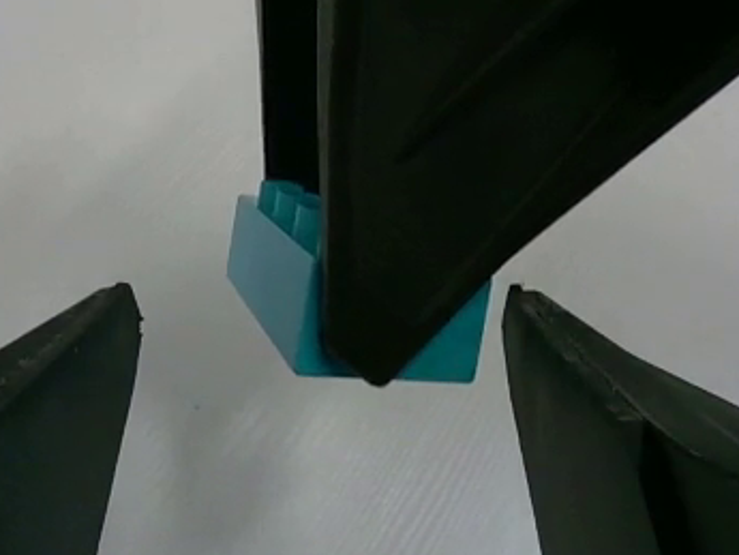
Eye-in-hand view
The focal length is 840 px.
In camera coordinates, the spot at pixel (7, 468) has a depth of 9.7 centimetres.
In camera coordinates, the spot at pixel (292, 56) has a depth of 17.6 centimetres.
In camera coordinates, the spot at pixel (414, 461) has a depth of 39.1 centimetres.
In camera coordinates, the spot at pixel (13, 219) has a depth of 38.2 centimetres.
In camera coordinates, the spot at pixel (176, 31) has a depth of 43.0 centimetres.
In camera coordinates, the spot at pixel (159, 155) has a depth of 40.7 centimetres.
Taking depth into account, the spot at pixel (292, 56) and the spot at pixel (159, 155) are 24.7 centimetres apart.
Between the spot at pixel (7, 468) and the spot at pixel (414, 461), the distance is 30.6 centimetres.
